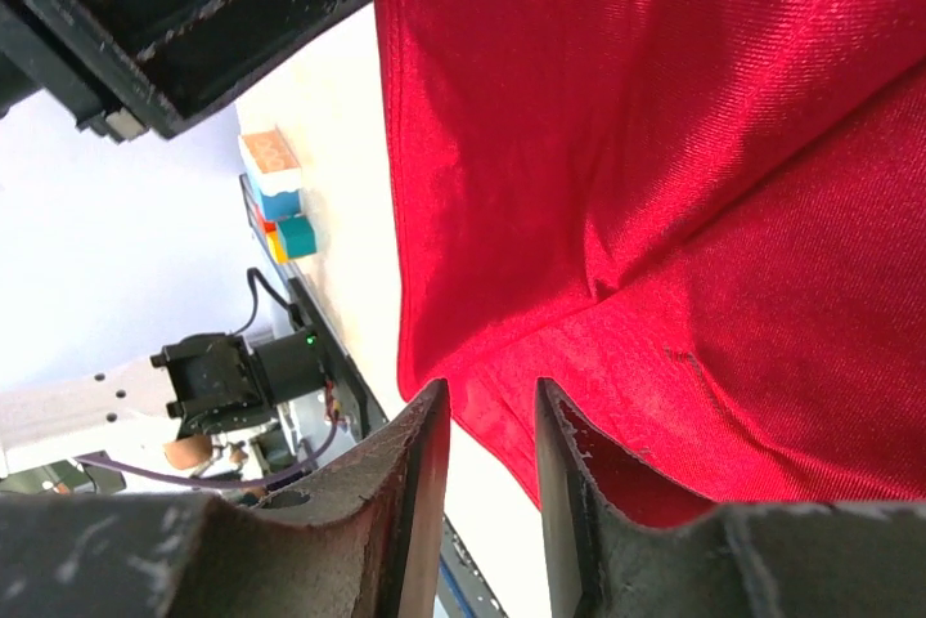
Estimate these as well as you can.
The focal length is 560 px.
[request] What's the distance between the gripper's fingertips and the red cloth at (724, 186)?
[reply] 7.6 centimeters.
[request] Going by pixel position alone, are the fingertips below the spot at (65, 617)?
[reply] No.
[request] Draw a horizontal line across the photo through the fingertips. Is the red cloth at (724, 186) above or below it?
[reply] Above.
